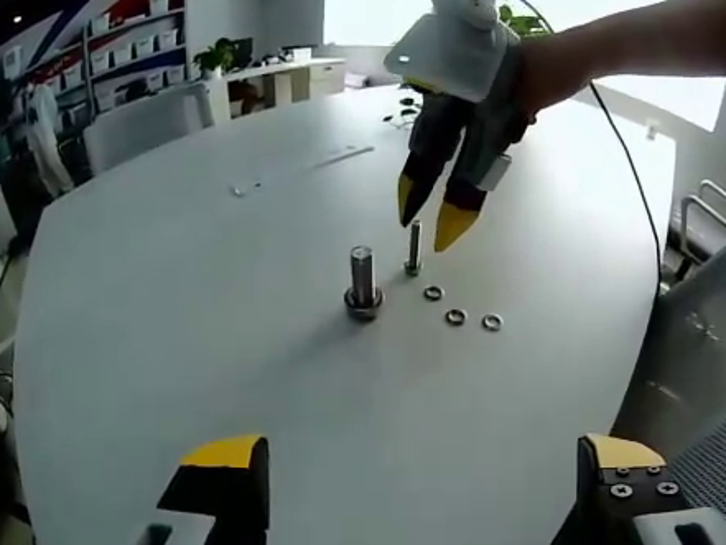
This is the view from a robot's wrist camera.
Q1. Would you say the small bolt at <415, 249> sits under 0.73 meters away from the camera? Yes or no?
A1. yes

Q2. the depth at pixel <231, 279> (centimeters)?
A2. 36.5 centimeters

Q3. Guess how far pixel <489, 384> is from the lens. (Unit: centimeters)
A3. 24.8 centimeters

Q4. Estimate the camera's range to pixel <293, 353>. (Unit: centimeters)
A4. 28.3 centimeters

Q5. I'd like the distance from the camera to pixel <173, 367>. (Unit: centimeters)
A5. 27.1 centimeters

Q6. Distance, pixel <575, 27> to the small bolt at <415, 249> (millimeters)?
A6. 262 millimeters

